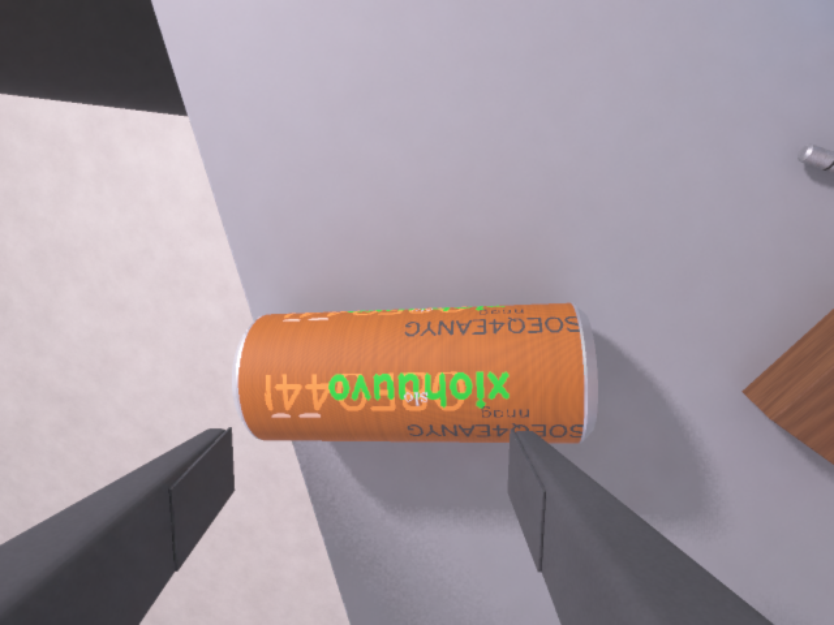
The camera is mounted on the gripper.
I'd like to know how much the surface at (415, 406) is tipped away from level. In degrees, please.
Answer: 1 degree.
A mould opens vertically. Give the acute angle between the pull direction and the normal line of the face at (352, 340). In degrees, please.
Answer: 54 degrees.
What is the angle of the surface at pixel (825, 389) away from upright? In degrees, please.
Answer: 90 degrees.
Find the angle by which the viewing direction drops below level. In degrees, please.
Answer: 70 degrees.
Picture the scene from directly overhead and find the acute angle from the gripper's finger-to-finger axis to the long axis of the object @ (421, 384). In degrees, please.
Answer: 6 degrees.
